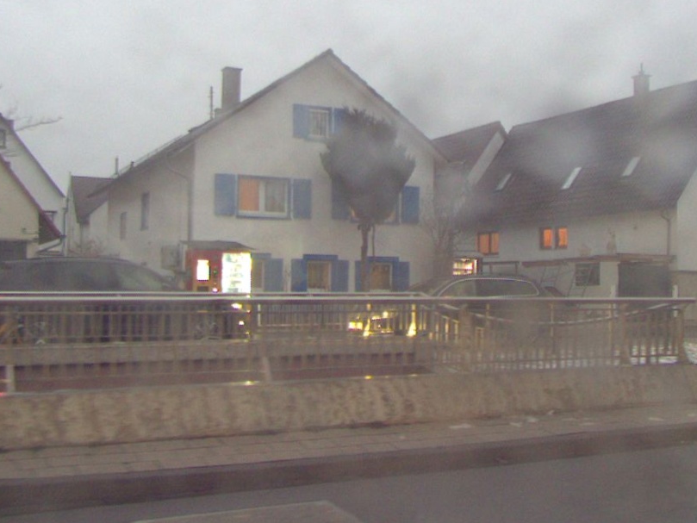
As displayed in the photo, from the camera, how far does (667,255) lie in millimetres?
31391

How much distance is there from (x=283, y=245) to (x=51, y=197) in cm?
3092

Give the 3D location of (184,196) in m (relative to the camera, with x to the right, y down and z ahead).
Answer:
(-4.82, -1.84, 24.69)

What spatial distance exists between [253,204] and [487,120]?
906 inches

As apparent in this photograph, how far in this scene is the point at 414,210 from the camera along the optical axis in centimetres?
2696

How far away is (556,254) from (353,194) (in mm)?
11344

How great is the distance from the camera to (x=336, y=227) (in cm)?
2590

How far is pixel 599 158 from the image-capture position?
120 feet

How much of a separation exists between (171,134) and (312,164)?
4328mm

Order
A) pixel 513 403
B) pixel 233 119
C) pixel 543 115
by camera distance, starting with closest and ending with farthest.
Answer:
pixel 513 403 < pixel 233 119 < pixel 543 115

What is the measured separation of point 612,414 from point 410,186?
1934 centimetres

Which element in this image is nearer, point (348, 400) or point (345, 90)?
point (348, 400)

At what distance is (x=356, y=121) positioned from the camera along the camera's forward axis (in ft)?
79.8

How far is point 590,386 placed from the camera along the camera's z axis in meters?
8.34

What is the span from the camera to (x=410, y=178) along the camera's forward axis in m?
27.0

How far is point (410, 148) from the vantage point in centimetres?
2710

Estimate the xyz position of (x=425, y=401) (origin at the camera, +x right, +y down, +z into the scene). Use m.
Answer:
(0.66, 1.17, 7.41)

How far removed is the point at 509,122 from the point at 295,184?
22.5 metres

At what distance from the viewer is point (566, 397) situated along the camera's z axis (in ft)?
26.8

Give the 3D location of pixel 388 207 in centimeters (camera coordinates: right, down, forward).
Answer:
(125, -165, 2696)

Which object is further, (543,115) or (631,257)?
(543,115)

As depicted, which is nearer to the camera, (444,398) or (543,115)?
(444,398)

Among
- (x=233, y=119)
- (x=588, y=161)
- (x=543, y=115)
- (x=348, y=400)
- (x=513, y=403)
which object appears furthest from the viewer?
(x=543, y=115)
